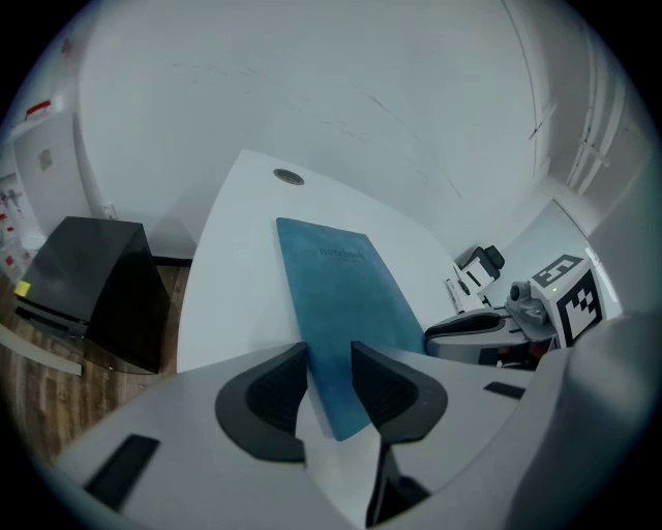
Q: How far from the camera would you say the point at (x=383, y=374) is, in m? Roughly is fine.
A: 0.07 m
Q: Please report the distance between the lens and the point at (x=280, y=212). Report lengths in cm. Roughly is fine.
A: 20 cm
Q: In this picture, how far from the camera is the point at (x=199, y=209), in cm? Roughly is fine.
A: 52 cm
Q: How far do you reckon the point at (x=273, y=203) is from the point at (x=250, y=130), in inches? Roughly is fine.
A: 17 in
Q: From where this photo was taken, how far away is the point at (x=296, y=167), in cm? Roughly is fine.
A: 36 cm
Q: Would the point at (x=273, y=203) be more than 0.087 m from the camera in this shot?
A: yes
